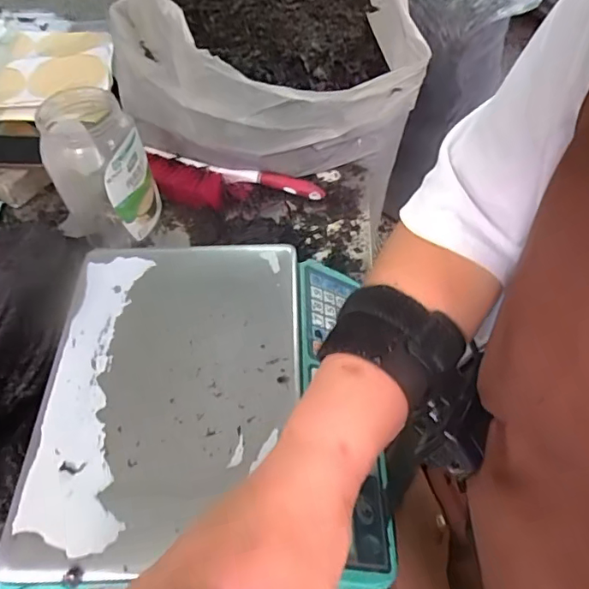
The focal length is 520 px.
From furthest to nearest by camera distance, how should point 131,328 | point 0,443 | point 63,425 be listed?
point 0,443 > point 131,328 > point 63,425

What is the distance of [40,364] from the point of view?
640mm

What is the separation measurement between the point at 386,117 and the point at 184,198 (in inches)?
14.60

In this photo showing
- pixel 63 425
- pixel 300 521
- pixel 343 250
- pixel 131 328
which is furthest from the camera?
pixel 343 250

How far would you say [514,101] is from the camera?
11.05 inches

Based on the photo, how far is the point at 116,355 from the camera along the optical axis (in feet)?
1.653

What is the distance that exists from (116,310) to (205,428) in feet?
0.554

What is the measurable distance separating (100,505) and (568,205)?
389 millimetres

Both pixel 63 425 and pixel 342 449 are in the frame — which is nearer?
pixel 342 449

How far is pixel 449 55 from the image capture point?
1.064 meters

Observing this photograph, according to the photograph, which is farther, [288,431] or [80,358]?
[80,358]

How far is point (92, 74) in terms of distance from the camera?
1.197 m

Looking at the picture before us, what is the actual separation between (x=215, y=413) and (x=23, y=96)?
910 mm

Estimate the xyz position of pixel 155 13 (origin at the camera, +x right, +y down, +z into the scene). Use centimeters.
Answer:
(-22.6, -45.8, 84.5)

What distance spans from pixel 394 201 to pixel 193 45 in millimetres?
979

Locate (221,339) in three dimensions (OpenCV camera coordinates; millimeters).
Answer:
(-72, 44, 509)

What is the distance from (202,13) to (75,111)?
0.390 metres

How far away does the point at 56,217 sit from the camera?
92.2 cm

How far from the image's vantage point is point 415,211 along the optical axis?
33.5cm

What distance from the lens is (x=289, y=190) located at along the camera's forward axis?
3.003 feet

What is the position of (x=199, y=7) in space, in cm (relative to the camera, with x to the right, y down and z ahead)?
(-18.4, -55.9, 101.1)

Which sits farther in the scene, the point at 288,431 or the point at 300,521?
the point at 288,431

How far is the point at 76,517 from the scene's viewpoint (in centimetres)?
40.7
